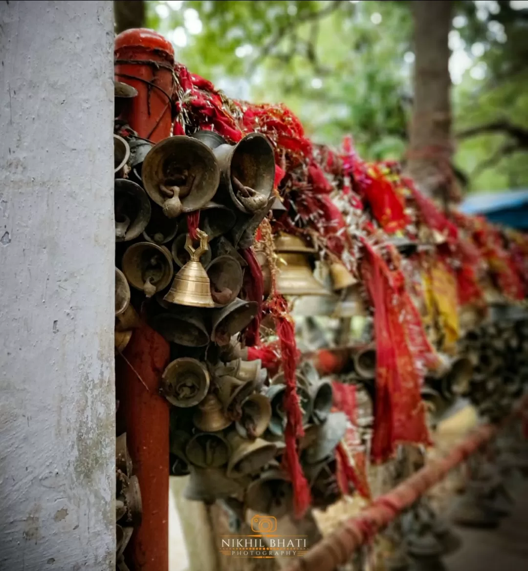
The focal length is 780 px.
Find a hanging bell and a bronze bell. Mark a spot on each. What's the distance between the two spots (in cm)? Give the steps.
Hanging bell: at (247, 171), depth ≈ 101.5 cm
Bronze bell: at (180, 175), depth ≈ 97.6 cm
Difference across the image ≈ 8.4 cm
Depth difference = 101.5 - 97.6 = 3.9 cm
Total distance = √(difference across the image² + depth difference²) = √(8.4² + 3.9²) = 9.3 cm
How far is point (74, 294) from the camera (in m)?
0.89
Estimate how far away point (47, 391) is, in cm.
87.3
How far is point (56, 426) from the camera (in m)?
0.88
